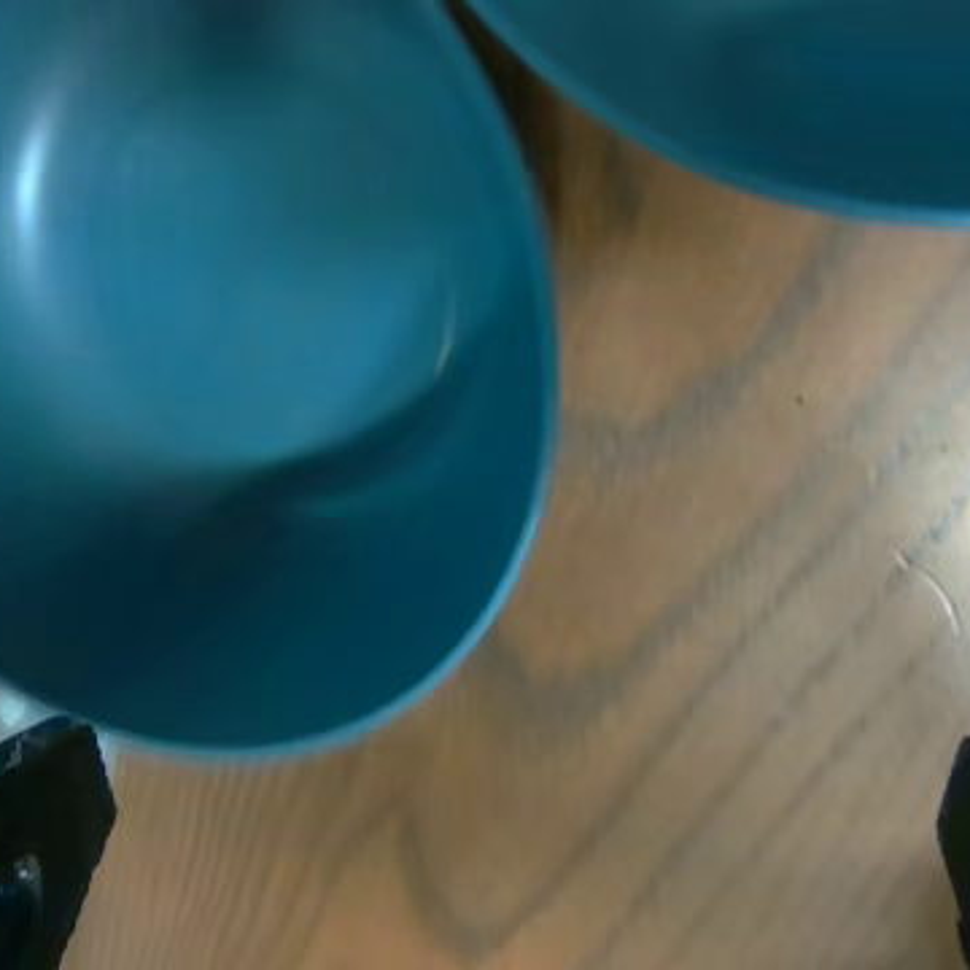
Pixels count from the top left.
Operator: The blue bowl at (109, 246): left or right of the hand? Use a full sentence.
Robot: The blue bowl at (109, 246) lies to the gripper's left.
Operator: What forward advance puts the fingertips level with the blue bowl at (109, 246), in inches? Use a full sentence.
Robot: The remaining forward travel before the fingers are even with the blue bowl at (109, 246) is 5.4 inches.
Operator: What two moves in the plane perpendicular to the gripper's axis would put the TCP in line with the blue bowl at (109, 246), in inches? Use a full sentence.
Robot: The alignment correction needed for the blue bowl at (109, 246) in the end effector's frame is 3.8 inches left and 1.4 inches up.
